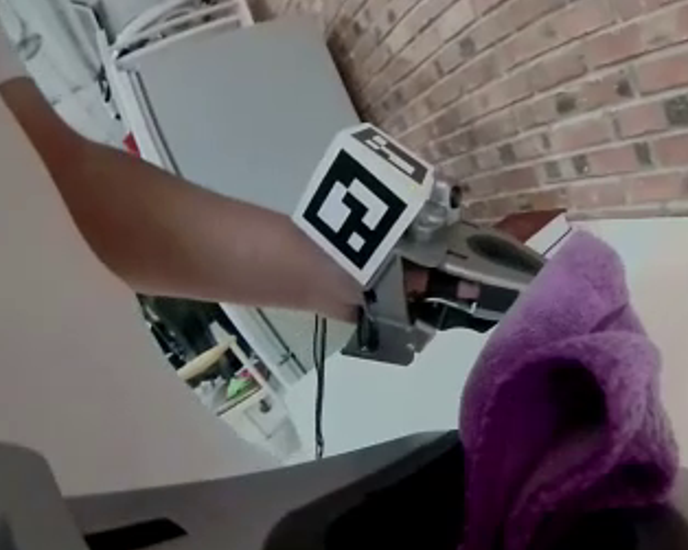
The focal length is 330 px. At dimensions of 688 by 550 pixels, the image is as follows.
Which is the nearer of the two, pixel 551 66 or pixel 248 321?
pixel 551 66

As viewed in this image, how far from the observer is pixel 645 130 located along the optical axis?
0.333m

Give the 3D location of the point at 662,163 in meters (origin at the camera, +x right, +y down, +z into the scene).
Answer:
(0.469, -0.182, 0.329)

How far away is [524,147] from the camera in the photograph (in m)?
0.574

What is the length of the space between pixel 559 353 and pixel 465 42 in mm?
730

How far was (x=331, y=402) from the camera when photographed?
50.5 cm

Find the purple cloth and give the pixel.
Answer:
(559, 382)

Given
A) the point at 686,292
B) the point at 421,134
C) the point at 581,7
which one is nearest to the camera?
the point at 686,292

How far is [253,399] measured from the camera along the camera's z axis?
175.9 centimetres

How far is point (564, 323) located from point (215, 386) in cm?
220.3

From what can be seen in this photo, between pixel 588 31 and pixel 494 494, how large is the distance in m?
0.600

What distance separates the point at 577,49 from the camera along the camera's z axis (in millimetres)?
370

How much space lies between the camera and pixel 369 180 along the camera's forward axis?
0.606 ft

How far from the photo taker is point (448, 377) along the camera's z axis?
0.389 meters

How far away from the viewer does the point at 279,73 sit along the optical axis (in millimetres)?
898

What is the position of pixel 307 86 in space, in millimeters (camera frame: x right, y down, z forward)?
(-133, -531, 925)

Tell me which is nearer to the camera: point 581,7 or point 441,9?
point 581,7

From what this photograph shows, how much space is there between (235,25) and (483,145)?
4.479 ft
